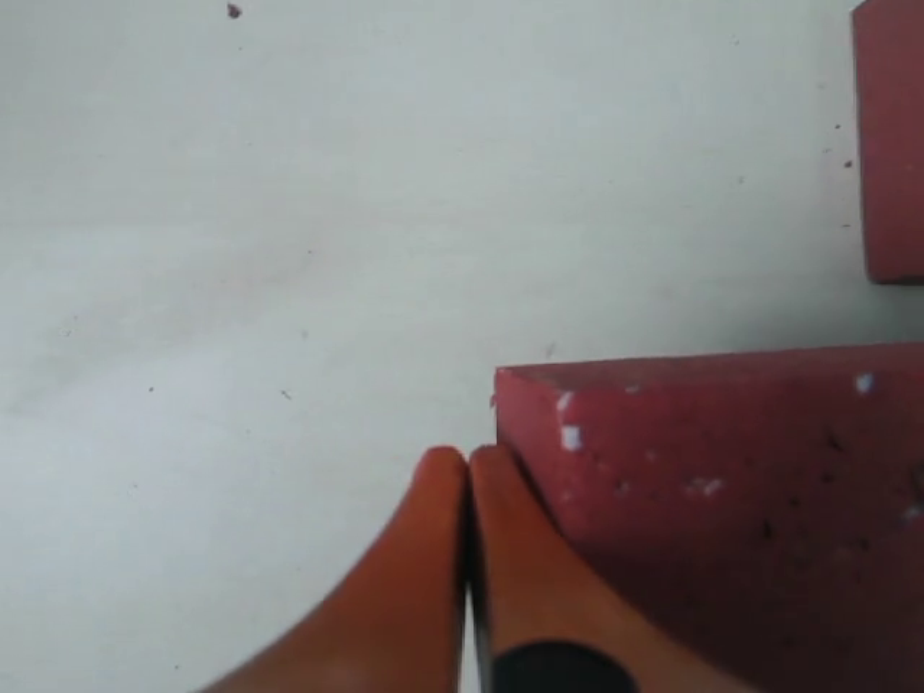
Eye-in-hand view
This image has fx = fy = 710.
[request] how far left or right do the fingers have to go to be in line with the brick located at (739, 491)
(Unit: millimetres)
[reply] right: 35 millimetres
